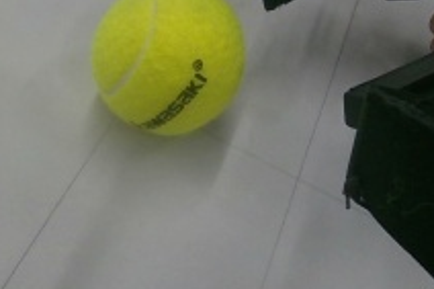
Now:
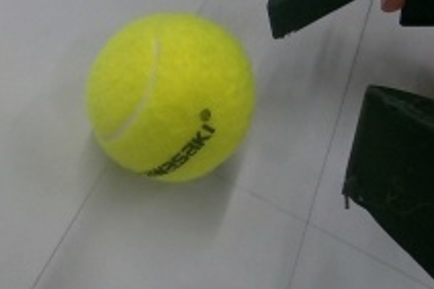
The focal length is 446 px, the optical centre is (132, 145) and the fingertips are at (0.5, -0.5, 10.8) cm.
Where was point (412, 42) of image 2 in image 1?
[399, 17]
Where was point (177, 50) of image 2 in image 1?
[172, 7]
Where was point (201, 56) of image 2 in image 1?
[194, 13]
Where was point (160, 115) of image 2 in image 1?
[157, 65]
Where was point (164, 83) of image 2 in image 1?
[161, 36]
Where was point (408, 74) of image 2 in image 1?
[397, 50]
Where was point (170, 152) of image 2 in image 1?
[167, 100]
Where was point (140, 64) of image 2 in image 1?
[139, 20]
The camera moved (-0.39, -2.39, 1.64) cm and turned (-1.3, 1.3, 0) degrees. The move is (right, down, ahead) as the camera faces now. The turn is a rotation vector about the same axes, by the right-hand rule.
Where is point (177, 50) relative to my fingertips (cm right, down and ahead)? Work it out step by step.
In image 1: (172, 7)
Lens distortion: small
Corrected for the turn = (172, 7) rotated by (1.3, -1.3, 0) degrees = (162, -4)
Disparity in y = -4 - 50 = -54 px
Pixels from centre = -4 - 145 = -149 px
Depth = (focal length · move down - pixels from centre · move ahead) / disparity = (446 · (-2.39) - (-149) · 1.64) / (-54) = (-1065.94 - (-244.36)) / (-54) = -821.58 / (-54) = 15.2 cm
Right of the camera = (x - centre x) · depth / focal length = (177 - 132) · 15.2 / 446 = 1.5 cm
Down from the camera = (y - centre y) · depth / focal length = (50 - 145) · 15.2 / 446 = -3.2 cm
From the fingertips = (right, down, depth) - fingertips = (1.5, -3.2, 15.2) - (0.5, -0.5, 10.8) = (1.0, -2.7, 4.4) cm
Between the fingers? no
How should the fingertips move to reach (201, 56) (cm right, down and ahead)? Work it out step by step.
In image 1: (194, 13)
Lens distortion: small
Corrected for the turn = (194, 13) rotated by (1.3, -1.3, 0) degrees = (184, 2)
Disparity in y = 2 - 56 = -54 px
Pixels from centre = 2 - 145 = -143 px
Depth = (focal length · move down - pixels from centre · move ahead) / disparity = (446 · (-2.39) - (-143) · 1.64) / (-54) = (-1065.94 - (-234.52)) / (-54) = -831.42 / (-54) = 15.4 cm
Right of the camera = (x - centre x) · depth / focal length = (201 - 132) · 15.4 / 446 = 2.4 cm
Down from the camera = (y - centre y) · depth / focal length = (56 - 145) · 15.4 / 446 = -3.1 cm
From the fingertips = (right, down, depth) - fingertips = (2.4, -3.1, 15.4) - (0.5, -0.5, 10.8) = (1.9, -2.6, 4.6) cm
Between the fingers? no
